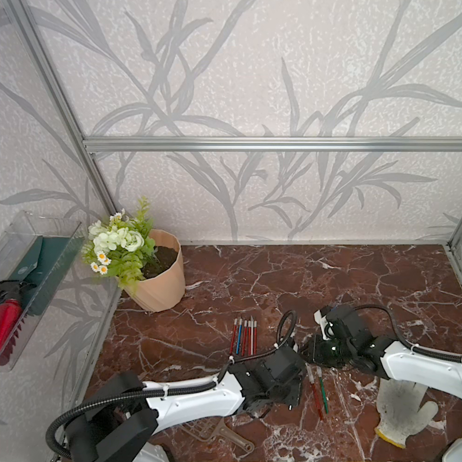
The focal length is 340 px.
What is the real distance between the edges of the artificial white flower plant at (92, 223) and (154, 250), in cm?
16.6
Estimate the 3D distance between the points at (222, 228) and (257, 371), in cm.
68.0
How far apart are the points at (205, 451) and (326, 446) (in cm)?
28.4
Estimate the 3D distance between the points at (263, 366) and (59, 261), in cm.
46.4
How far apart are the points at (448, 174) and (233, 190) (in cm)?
68.0
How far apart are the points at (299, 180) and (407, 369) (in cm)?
68.8
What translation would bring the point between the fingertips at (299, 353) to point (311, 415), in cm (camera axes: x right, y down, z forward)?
2.7, 14.8, -3.0
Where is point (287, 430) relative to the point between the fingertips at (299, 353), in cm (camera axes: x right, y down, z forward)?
-3.3, 17.5, -4.9
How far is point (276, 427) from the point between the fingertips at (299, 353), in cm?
18.6
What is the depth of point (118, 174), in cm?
105.4
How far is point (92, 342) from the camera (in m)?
1.039
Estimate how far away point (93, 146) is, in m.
0.949
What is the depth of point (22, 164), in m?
0.768
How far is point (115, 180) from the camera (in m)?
1.069
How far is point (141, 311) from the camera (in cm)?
105.3
